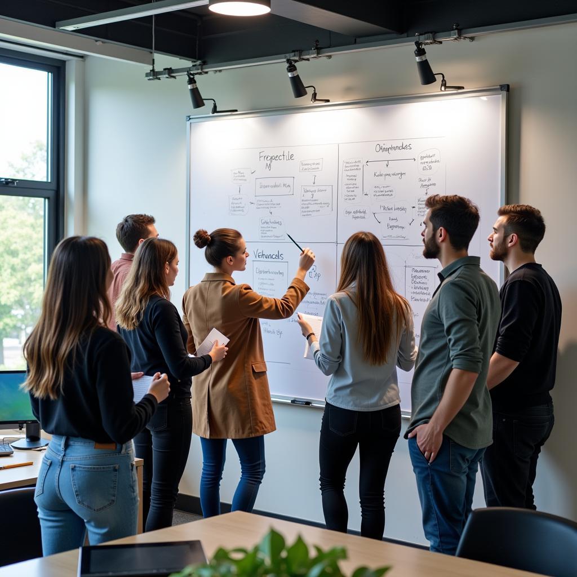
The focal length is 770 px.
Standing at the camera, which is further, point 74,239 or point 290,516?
point 290,516

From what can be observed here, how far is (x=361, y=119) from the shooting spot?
13.2ft

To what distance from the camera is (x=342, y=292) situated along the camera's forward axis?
316cm

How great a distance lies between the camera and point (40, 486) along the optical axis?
7.27 feet

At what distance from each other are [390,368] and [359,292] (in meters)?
0.35

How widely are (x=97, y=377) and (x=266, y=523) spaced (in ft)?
1.99

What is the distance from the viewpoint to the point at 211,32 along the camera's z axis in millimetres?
4672

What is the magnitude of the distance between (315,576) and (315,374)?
128 inches

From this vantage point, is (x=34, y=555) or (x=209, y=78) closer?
(x=34, y=555)

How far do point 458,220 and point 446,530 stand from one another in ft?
3.52

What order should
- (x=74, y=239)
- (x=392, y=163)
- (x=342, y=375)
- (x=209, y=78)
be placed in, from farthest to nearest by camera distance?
(x=209, y=78)
(x=392, y=163)
(x=342, y=375)
(x=74, y=239)

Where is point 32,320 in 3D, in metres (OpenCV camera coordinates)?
(-1.76, 0.22, 5.27)

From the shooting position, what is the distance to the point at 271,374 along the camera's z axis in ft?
14.4

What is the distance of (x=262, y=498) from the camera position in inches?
175

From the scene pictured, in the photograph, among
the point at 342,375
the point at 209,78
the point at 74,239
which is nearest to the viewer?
the point at 74,239

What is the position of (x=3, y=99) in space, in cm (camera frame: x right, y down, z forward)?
(-186, -123, 500)

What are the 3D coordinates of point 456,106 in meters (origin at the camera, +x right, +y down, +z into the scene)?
(0.81, -0.88, 3.71)

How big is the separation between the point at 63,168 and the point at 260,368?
2.53 meters

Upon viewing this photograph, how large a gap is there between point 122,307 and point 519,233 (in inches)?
67.7

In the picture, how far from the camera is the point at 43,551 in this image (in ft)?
7.63

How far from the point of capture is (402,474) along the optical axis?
3955 millimetres

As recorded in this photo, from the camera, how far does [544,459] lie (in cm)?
353

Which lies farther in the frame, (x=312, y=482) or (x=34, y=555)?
(x=312, y=482)
